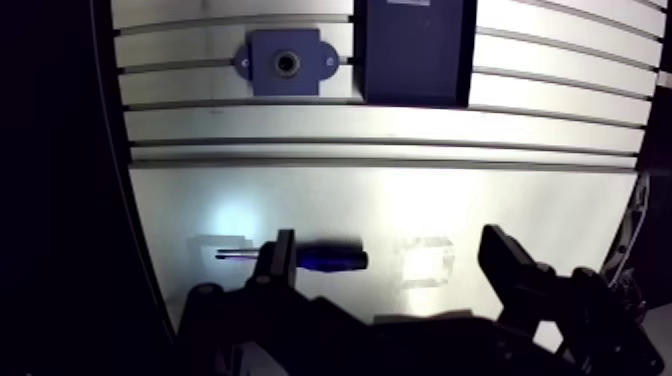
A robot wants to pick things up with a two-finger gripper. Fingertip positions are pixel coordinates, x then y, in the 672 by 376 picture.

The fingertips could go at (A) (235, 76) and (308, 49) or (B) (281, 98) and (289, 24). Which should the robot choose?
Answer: B

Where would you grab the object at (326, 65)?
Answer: [[286, 22], [287, 99]]

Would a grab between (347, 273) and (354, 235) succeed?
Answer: Yes

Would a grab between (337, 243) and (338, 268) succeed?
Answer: Yes

